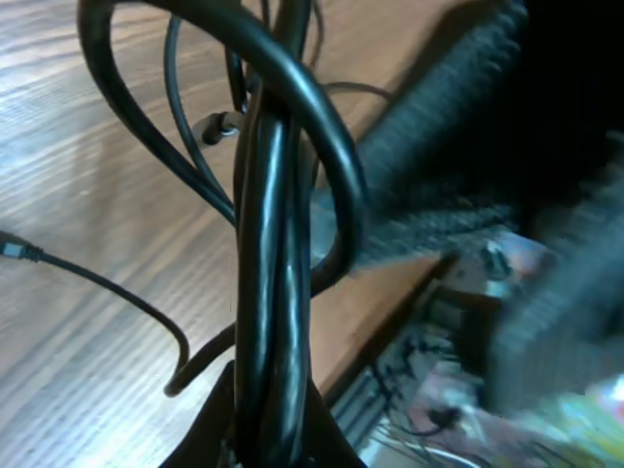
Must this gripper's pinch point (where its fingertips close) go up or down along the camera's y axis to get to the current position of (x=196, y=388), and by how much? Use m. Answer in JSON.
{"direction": "down", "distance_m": 0.077}

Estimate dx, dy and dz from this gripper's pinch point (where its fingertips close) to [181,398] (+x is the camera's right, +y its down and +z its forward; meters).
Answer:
(-0.082, 0.082, 0.194)

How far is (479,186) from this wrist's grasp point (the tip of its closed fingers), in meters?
0.068

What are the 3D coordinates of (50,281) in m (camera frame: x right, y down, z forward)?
(-0.152, 0.028, 0.231)

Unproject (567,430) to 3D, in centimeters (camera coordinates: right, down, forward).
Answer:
(74.7, 58.0, 130.0)

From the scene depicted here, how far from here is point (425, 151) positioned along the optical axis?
0.313ft

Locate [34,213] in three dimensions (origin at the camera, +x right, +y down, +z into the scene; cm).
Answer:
(-15.7, -1.1, 22.5)

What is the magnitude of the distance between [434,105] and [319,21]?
1.032ft

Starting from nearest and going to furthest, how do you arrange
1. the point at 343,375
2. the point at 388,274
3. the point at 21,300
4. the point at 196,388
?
the point at 21,300 < the point at 196,388 < the point at 343,375 < the point at 388,274

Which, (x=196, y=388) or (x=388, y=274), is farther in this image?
(x=388, y=274)

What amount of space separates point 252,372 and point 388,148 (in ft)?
0.182

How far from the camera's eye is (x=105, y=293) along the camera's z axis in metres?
0.253

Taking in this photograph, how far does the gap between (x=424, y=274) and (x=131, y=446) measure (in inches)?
13.19

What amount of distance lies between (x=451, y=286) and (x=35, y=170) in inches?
15.74

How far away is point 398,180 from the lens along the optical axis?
0.094 meters

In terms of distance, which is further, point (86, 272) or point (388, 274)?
point (388, 274)

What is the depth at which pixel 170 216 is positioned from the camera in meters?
0.280

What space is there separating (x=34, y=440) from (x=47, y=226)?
123 mm

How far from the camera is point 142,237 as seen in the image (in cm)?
26.7

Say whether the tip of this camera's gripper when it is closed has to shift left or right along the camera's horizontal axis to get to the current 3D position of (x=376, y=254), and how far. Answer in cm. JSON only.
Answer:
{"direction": "right", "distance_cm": 2.4}

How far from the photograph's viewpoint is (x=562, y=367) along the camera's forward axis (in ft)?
0.211

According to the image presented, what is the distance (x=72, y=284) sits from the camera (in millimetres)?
239

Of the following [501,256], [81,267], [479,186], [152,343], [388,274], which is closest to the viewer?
[479,186]

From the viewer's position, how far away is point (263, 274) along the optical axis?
0.063 meters

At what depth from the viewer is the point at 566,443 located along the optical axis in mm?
1313

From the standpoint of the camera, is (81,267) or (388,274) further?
(388,274)

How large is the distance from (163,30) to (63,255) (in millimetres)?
161
